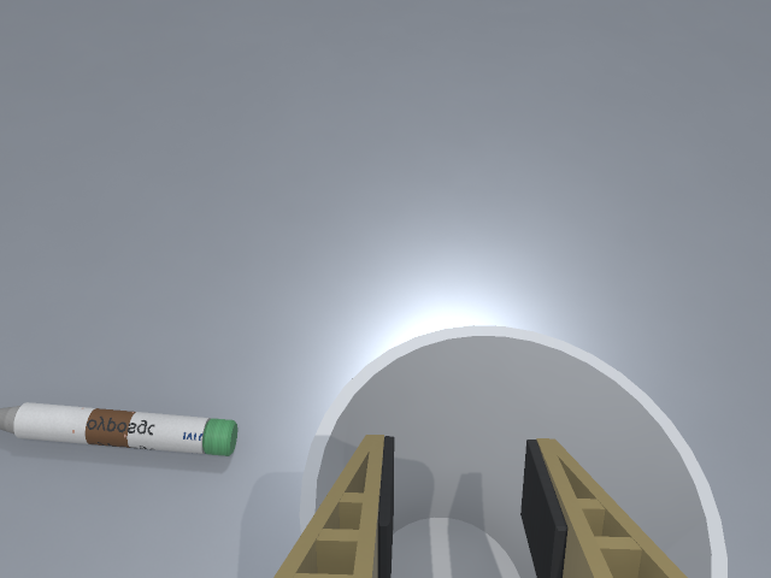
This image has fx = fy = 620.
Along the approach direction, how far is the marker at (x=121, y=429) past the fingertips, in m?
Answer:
0.088 m
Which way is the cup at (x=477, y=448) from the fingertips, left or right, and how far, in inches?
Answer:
0.4 in right
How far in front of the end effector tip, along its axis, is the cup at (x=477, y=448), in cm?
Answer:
5.9 cm
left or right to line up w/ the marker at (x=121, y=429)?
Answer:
left
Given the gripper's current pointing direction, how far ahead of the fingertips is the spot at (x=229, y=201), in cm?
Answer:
20.3 cm
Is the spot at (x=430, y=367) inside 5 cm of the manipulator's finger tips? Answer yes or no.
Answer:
yes
